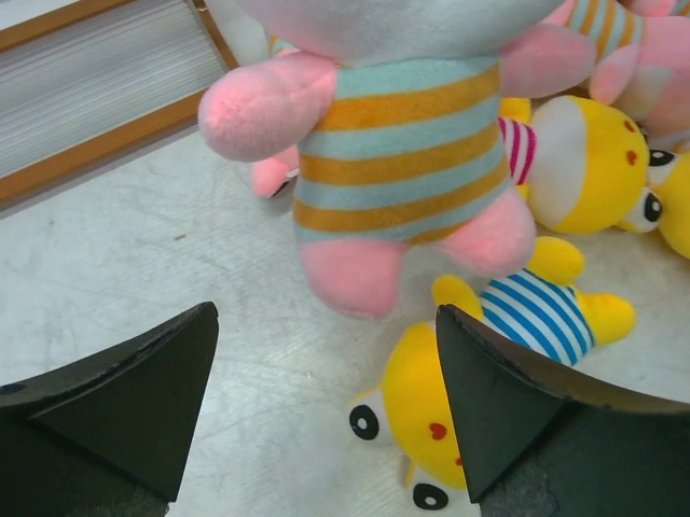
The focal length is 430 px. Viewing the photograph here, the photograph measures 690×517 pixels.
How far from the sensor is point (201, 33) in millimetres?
447

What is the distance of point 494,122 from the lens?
0.489ft

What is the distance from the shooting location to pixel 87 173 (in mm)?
401

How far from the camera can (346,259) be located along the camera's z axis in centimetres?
15.4

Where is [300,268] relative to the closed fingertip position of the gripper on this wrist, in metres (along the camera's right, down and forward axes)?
(-0.032, -0.012, 0.223)

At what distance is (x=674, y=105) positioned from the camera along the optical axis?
1.087 ft

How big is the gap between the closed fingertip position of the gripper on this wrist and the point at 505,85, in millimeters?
104

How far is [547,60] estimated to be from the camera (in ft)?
0.486

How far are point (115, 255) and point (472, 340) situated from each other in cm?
36.0

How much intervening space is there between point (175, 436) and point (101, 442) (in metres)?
0.036

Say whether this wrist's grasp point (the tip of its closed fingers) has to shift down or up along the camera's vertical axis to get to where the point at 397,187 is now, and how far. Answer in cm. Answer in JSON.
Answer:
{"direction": "up", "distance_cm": 4.2}

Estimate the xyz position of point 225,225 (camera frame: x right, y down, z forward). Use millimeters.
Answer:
(-106, -34, 385)

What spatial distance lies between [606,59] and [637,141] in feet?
0.238

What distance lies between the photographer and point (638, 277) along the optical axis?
1.196 feet

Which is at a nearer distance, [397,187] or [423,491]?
[397,187]

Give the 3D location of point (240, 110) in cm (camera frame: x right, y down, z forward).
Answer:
(-2.5, -3.8, 10.4)

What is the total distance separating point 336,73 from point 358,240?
5.6 centimetres

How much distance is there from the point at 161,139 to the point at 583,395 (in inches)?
16.79

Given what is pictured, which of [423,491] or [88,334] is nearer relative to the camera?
[423,491]

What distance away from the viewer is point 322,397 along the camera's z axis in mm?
340

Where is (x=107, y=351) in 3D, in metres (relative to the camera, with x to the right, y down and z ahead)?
(-0.055, 0.021, 0.098)

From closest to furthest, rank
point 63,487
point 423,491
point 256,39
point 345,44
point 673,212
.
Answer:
point 63,487 < point 345,44 < point 423,491 < point 673,212 < point 256,39

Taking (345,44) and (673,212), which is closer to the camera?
(345,44)

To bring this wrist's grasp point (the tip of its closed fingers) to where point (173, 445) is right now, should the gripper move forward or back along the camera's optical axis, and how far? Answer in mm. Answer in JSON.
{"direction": "back", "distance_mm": 39}

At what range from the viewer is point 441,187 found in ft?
0.481

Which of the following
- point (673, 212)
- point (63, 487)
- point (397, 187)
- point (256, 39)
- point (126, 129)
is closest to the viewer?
point (63, 487)

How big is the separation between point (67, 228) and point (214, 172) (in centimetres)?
14.3
